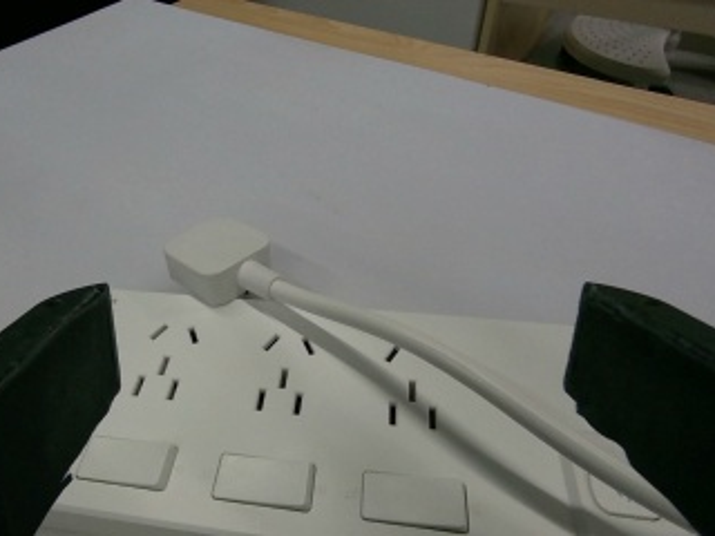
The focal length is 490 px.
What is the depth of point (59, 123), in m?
0.345
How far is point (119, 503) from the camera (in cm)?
14.2
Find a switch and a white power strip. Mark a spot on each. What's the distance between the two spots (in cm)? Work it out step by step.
Switch: at (412, 501), depth: about 13.7 cm
White power strip: at (284, 429), depth: about 15.4 cm
Offset in the image plane: about 4.0 cm
Depth offset = 15.4 - 13.7 = 1.7 cm
Total distance = sqrt(offset in the image plane^2 + depth offset^2) = sqrt(4.0^2 + 1.7^2) = 4.3 cm
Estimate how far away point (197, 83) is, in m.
0.377
